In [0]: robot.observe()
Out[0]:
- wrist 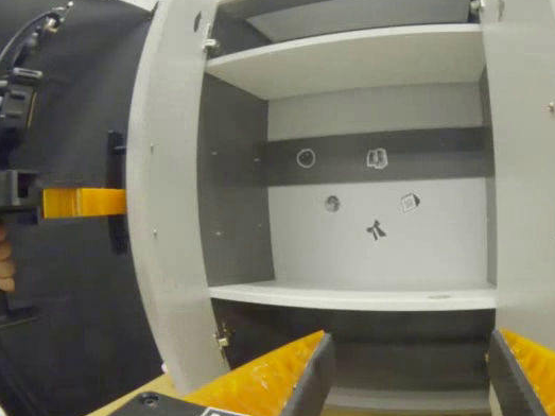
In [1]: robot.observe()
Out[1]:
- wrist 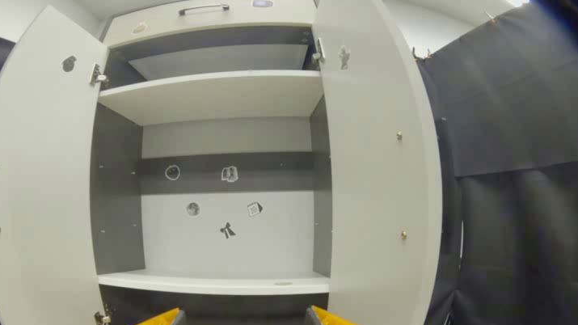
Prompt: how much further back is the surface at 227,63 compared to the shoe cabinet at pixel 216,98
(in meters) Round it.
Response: 0.10 metres, approximately.

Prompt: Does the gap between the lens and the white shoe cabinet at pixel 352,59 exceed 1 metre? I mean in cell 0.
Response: No.

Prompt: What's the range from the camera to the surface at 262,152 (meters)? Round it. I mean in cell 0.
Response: It's about 0.79 metres away.

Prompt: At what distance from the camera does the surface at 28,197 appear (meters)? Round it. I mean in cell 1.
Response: That's 0.24 metres.

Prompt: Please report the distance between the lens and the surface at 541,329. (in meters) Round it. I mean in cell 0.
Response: Its depth is about 0.19 metres.

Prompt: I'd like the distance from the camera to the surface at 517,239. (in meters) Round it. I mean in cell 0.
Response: 0.27 metres, roughly.

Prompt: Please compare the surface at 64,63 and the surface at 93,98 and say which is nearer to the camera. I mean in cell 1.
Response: I'd say the surface at 64,63.

